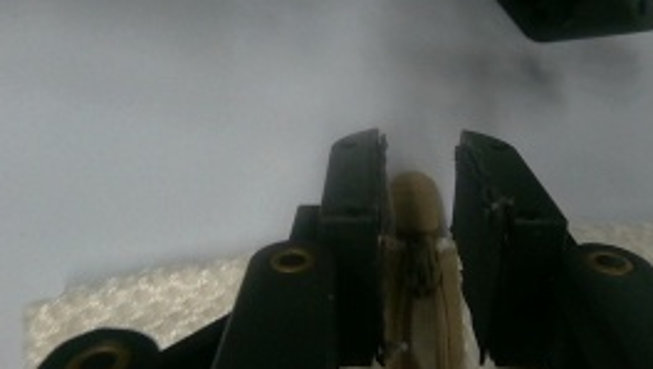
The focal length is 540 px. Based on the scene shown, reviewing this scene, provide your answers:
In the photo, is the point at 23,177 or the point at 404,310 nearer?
the point at 404,310

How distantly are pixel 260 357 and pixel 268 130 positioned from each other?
0.080m

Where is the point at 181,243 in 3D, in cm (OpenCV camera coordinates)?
(-3.2, 1.3, 12.3)

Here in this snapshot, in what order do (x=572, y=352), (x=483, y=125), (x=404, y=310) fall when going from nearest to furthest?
(x=572, y=352) → (x=404, y=310) → (x=483, y=125)

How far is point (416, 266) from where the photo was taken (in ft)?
0.331

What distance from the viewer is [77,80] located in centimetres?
13.1

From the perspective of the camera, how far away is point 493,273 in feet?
0.230

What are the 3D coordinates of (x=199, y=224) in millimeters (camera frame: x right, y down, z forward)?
(-28, 9, 124)

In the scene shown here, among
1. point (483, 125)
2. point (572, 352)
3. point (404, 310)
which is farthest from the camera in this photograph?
point (483, 125)

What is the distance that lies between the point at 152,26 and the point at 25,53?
0.031 meters

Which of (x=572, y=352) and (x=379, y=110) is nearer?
(x=572, y=352)

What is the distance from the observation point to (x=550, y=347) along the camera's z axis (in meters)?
0.069

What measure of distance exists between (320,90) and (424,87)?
25 millimetres

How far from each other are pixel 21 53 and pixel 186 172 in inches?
2.01

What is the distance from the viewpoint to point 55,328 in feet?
0.387

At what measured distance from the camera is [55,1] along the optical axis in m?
0.134

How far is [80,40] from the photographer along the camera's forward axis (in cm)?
13.2

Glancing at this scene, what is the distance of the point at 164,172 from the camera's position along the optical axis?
0.413ft

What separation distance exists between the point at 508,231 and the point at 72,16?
0.117 metres

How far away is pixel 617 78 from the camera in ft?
0.400

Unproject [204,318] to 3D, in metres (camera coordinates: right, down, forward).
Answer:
(-0.025, 0.028, 0.117)
